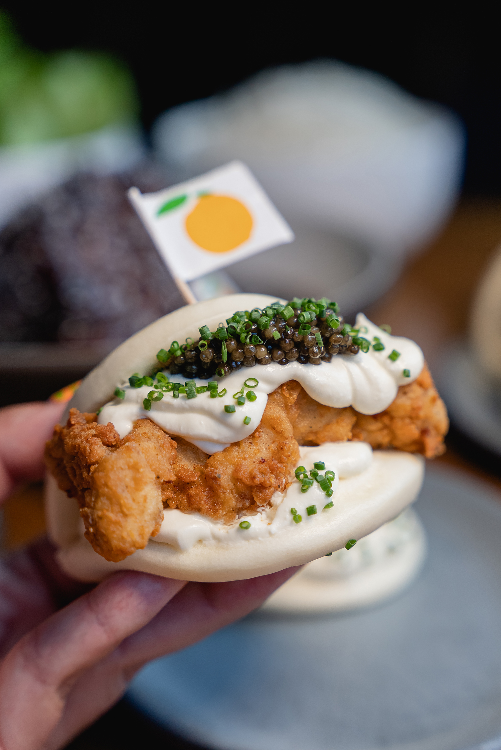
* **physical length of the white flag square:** 39 millimeters
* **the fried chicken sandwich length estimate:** 97 millimeters
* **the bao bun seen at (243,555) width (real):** 84 millimeters
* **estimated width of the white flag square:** 28 millimeters
